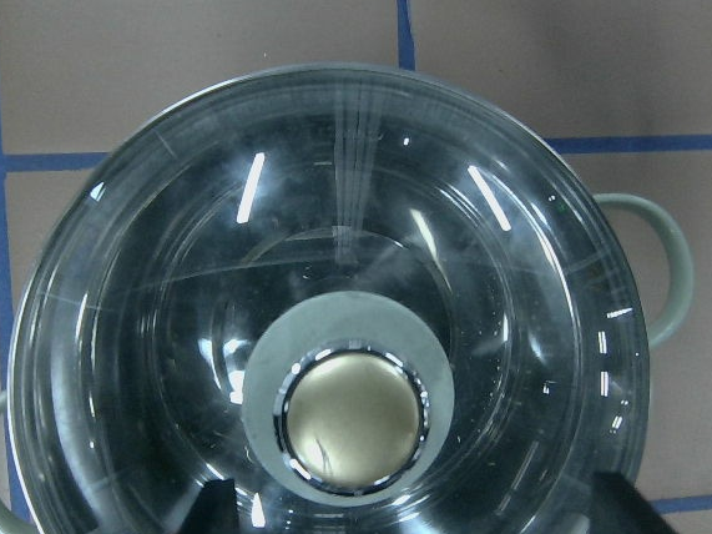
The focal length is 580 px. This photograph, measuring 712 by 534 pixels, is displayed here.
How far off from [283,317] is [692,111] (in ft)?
1.055

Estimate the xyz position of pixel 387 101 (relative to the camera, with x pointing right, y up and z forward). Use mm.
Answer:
(12, 62, 219)

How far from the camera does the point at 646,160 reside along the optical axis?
1.189 ft

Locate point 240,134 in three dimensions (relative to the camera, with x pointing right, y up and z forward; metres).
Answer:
(-0.043, 0.050, 0.218)

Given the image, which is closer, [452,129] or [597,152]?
[452,129]

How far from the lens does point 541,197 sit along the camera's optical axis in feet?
0.716

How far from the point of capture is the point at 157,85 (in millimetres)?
343

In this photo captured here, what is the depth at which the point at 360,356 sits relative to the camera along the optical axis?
159 millimetres

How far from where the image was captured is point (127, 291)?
22.6cm

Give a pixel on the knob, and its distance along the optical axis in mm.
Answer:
(352,416), 159 mm

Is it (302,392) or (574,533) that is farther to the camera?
(574,533)

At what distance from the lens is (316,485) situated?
161mm

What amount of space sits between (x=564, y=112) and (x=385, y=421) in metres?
0.271

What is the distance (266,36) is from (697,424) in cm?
36.8

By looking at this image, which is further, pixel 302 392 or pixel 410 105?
pixel 410 105

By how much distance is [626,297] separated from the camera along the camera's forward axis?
8.61 inches

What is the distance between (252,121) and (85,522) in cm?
16.1

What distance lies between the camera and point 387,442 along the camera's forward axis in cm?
15.9
